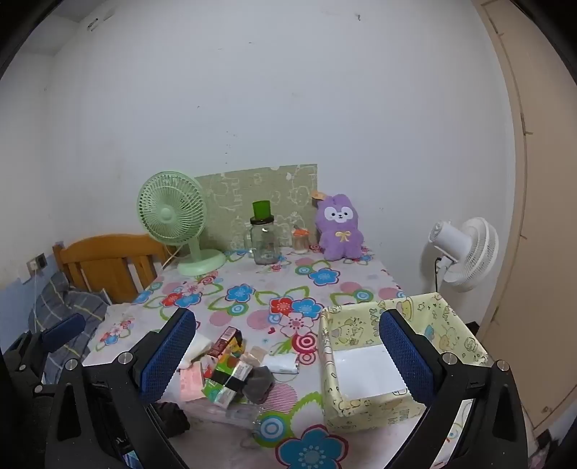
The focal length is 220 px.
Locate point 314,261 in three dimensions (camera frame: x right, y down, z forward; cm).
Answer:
(8.3, 4.1, 67.0)

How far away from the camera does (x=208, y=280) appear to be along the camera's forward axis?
0.613 metres

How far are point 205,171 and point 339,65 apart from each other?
0.609 meters

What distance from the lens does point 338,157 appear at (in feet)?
2.272

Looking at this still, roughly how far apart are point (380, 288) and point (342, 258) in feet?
0.626

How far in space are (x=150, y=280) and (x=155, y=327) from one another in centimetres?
51.3

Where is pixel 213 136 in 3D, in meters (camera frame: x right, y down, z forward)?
(-0.250, -0.378, 0.666)

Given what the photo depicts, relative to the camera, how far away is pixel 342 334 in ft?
1.026

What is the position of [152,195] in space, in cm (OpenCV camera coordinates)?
(-36.5, -14.0, 51.2)

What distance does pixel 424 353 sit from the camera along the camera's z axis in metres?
0.065

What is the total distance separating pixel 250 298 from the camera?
513 mm

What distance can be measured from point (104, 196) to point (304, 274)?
0.915 meters

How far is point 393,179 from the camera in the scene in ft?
2.334

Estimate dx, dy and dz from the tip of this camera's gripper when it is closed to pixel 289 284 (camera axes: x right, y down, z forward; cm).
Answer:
(0.7, 5.7, 43.3)

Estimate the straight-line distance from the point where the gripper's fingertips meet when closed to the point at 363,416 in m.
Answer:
0.156

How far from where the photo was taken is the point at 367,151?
2.231 ft

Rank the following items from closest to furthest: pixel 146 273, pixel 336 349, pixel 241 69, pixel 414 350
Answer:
pixel 414 350 < pixel 336 349 < pixel 241 69 < pixel 146 273

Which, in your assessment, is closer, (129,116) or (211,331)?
(211,331)

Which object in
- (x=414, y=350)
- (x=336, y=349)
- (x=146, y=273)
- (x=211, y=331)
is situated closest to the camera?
(x=414, y=350)

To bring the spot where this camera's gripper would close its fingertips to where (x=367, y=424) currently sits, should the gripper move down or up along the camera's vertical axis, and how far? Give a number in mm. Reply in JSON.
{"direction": "down", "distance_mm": 164}

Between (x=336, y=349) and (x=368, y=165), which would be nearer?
(x=336, y=349)

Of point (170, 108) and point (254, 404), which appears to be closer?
point (254, 404)

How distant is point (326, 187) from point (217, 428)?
72.0 cm

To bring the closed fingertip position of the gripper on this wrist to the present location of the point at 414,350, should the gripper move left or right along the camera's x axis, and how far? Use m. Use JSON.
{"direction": "right", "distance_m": 0.048}

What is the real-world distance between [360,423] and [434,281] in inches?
36.05

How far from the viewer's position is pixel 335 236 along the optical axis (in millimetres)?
649

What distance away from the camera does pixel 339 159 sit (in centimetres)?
69.4
